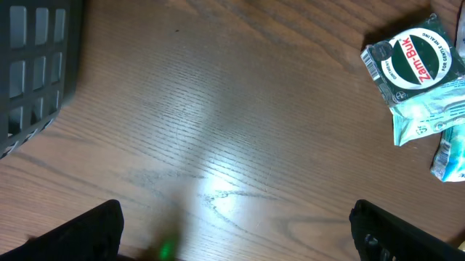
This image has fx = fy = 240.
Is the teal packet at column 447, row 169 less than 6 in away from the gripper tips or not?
no
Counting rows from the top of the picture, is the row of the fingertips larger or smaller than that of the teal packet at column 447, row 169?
larger
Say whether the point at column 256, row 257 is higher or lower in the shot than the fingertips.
lower
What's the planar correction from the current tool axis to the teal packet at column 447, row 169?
9.5 in to the right, 3.3 in down
